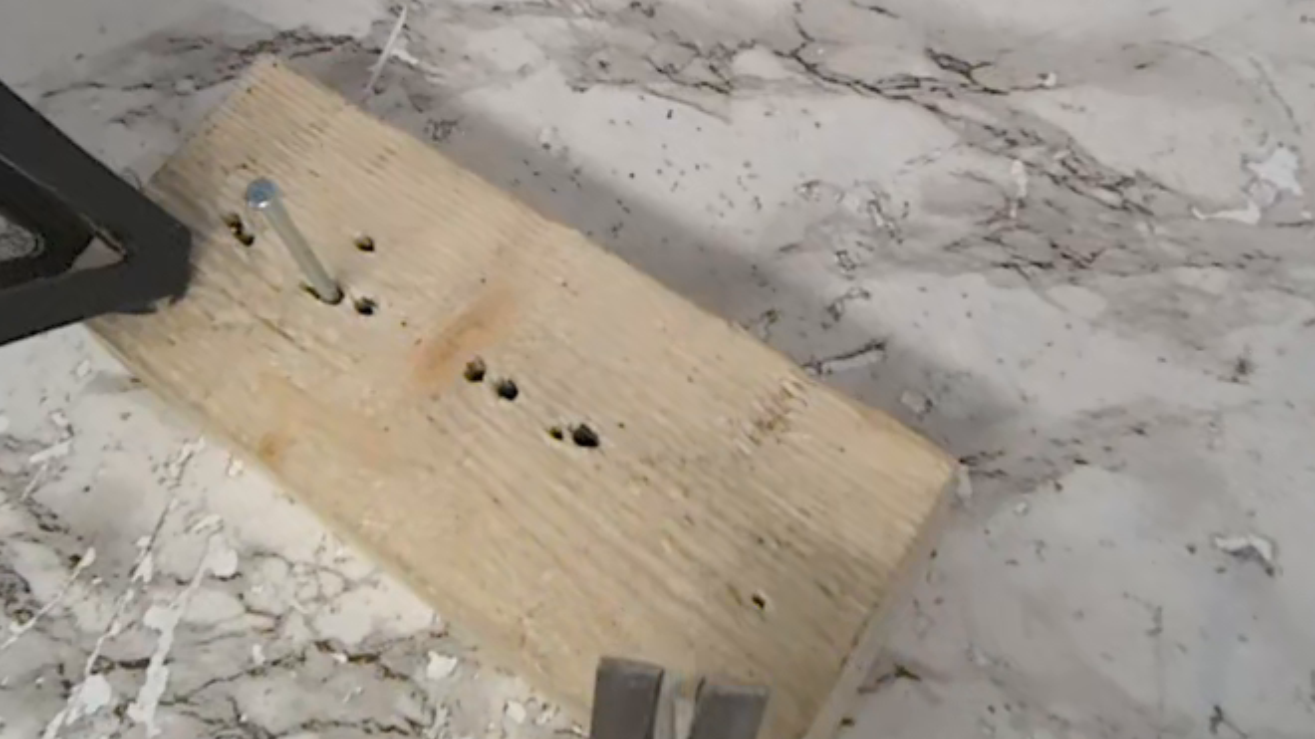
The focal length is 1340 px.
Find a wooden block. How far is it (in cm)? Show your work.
Location: (614, 485)
Edges: (196, 268), (863, 659)
Span in the image = sqrt((863 - 196)^2 + (659 - 268)^2) = 773 px
Physical span ≈ 17.1 cm
Distance = focal length * physical span / span in the image = 1340 * 17.1 / 773 = 29.6 cm
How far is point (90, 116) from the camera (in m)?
0.400
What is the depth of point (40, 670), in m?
0.318
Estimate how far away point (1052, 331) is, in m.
0.319
